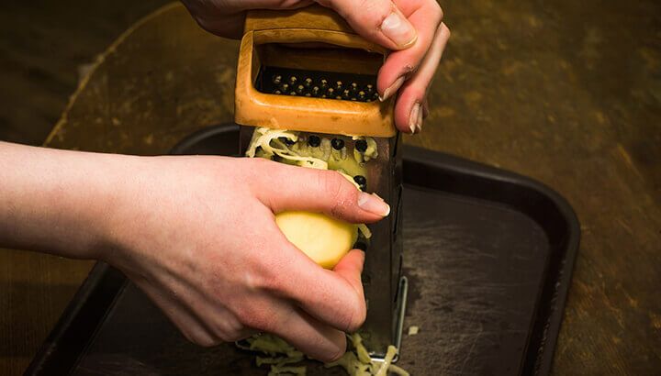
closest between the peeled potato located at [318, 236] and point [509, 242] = peeled potato located at [318, 236]
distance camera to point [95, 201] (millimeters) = 511
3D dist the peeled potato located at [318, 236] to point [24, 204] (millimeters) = 142
